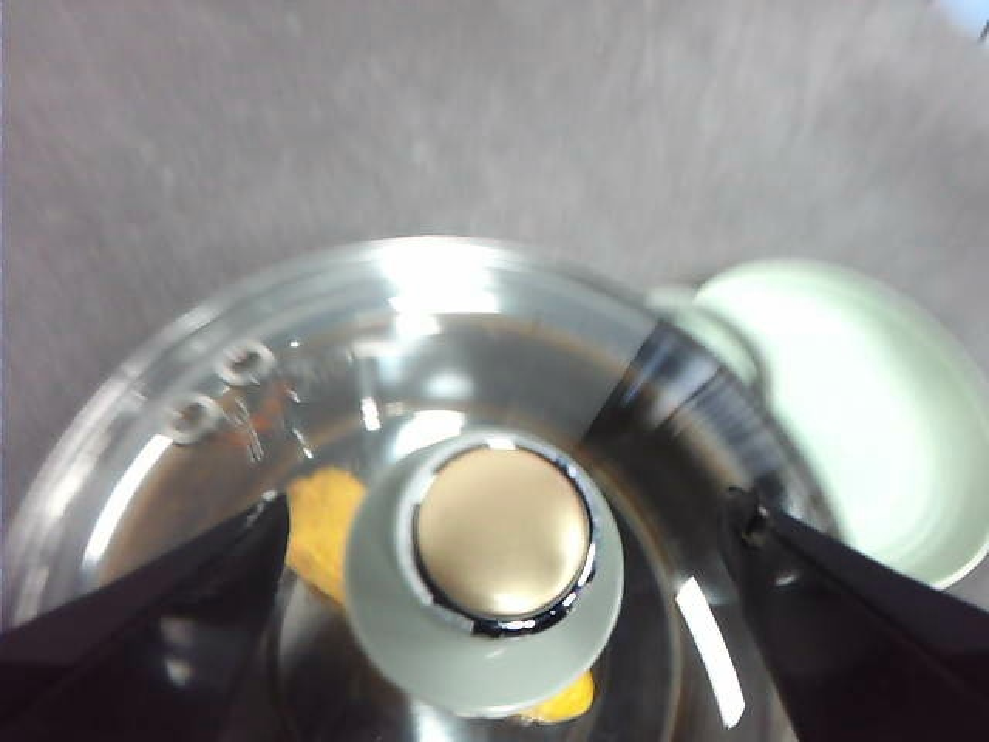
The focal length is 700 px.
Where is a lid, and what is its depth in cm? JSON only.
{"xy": [458, 402], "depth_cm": 28.6}
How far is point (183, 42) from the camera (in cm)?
49.8
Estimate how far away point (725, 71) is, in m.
0.579
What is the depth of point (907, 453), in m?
0.410
